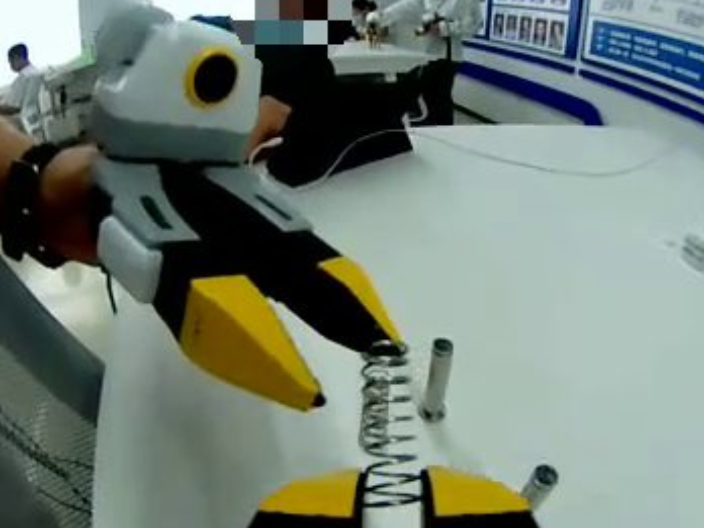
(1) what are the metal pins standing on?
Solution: The white table
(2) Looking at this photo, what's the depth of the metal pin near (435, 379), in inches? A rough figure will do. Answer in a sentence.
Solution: The camera is separated from the metal pin near (435, 379) by 9 inches.
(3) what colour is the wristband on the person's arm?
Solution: Black
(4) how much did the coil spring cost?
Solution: The photo can't tell me what the spring cost.
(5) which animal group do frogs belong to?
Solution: Frogs are amphibians.
